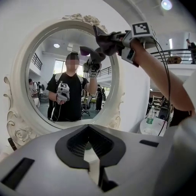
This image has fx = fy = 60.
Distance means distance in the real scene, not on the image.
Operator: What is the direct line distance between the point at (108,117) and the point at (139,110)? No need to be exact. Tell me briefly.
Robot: Roughly 716 mm in a straight line.
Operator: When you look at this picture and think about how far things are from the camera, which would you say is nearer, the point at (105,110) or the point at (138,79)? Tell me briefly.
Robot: I'd say the point at (105,110).
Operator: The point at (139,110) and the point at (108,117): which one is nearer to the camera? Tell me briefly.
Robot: Going with the point at (108,117).
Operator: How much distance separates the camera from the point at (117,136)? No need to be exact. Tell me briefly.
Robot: It's about 67 mm away.
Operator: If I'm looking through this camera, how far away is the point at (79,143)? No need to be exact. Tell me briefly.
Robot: Around 73 mm.
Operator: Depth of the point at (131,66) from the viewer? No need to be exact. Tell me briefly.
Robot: The camera is 459 mm from the point at (131,66).
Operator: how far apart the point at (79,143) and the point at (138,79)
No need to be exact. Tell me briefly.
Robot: Estimated: 774 mm.
